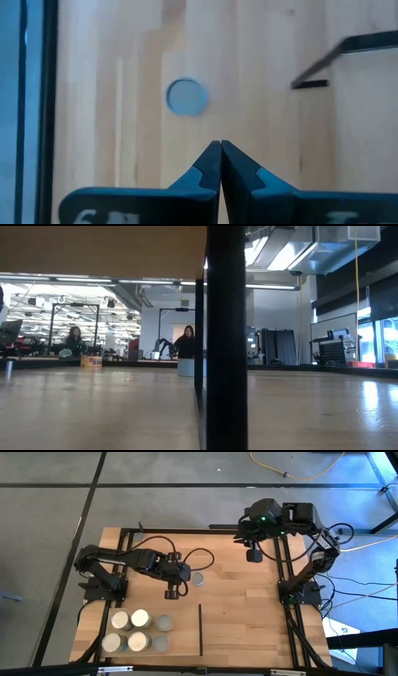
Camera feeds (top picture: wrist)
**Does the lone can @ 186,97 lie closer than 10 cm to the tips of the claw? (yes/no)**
No.

